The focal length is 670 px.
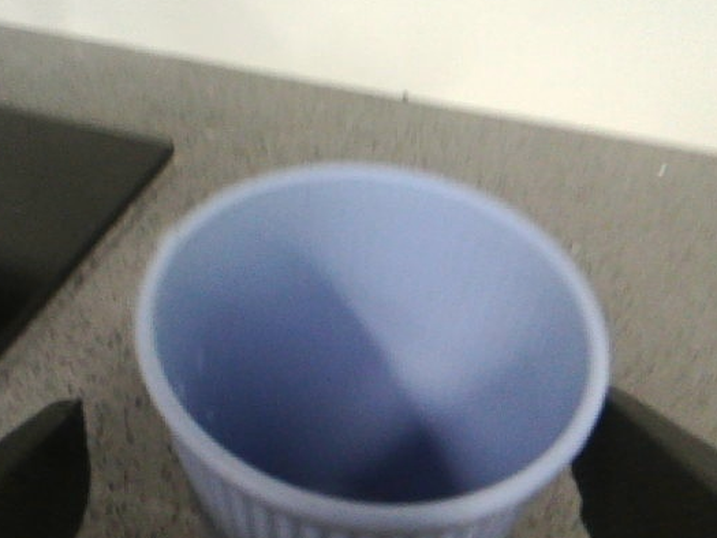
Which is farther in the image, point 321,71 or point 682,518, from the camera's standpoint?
point 321,71

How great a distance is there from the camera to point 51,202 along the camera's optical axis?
11.99 inches

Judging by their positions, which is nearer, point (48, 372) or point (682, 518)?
point (682, 518)

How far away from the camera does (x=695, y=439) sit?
0.320 feet

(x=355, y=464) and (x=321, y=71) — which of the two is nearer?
(x=355, y=464)

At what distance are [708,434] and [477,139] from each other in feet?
0.653

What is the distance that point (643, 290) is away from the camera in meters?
0.303

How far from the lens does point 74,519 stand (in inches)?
4.27

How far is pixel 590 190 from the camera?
1.173 feet

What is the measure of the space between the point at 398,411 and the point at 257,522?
71mm

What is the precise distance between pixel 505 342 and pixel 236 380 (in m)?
0.053

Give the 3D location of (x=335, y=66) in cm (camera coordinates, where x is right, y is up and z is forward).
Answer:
(-1.5, 12.8, 42.1)

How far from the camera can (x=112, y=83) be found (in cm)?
39.6

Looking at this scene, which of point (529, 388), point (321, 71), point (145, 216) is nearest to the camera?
point (529, 388)

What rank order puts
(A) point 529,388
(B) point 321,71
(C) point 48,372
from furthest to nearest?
(B) point 321,71 > (C) point 48,372 > (A) point 529,388

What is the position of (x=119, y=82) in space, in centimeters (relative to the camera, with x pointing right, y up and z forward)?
(-14.4, 11.2, 39.8)

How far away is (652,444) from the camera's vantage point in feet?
0.314

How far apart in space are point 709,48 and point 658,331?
0.186 metres

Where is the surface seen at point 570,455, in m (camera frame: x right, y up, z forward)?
(0.029, -0.025, 0.093)

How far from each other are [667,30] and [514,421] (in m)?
0.328

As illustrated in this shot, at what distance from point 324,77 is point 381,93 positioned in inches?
1.57

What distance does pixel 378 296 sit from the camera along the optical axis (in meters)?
0.140

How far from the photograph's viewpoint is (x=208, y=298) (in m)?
0.119
